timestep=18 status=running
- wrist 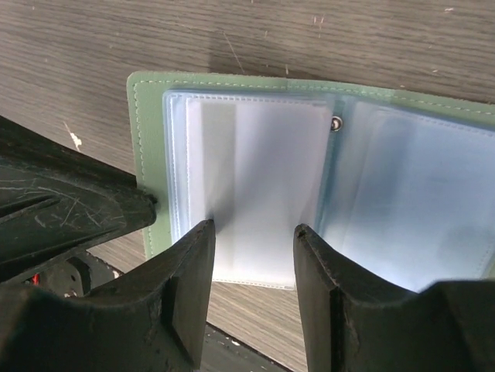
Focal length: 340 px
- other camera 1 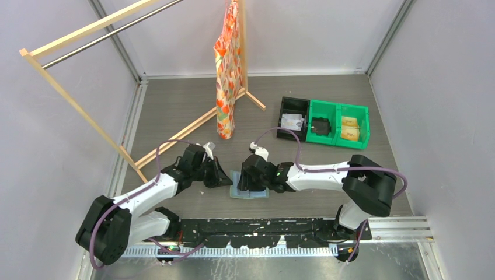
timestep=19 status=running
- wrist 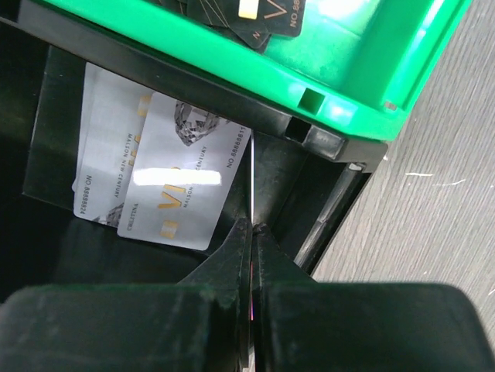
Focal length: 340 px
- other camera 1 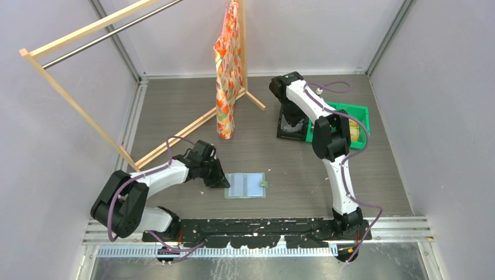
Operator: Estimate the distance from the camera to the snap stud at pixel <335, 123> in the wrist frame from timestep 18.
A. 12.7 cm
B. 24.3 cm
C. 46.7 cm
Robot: A
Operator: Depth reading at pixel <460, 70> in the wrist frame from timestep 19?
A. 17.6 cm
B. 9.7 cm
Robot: A
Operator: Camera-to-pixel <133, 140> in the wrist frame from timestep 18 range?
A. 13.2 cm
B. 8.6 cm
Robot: A
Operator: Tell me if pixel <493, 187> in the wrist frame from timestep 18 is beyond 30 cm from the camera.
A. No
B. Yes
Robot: A
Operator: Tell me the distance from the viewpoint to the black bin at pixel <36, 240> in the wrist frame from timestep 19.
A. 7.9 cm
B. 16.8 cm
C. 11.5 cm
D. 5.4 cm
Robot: B
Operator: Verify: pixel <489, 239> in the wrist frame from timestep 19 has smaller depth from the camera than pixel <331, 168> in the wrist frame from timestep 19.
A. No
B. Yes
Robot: A
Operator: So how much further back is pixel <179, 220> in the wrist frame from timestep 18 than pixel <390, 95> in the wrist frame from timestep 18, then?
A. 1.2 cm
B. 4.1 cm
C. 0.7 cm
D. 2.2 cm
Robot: D
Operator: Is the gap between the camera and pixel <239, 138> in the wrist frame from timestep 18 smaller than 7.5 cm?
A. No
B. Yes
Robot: A
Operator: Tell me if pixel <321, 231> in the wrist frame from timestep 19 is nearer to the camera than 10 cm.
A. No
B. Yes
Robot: A
